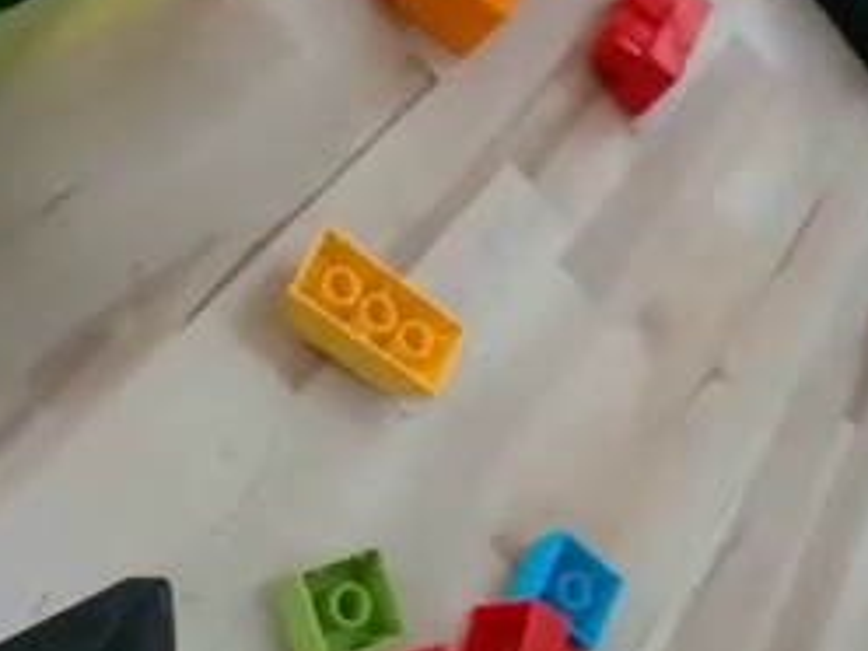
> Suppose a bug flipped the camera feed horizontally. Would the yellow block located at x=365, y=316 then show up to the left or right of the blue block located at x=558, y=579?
Right
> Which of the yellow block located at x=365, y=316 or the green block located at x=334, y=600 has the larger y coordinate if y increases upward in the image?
The yellow block
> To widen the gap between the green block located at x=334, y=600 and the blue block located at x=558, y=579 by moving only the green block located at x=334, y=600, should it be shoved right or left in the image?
Left
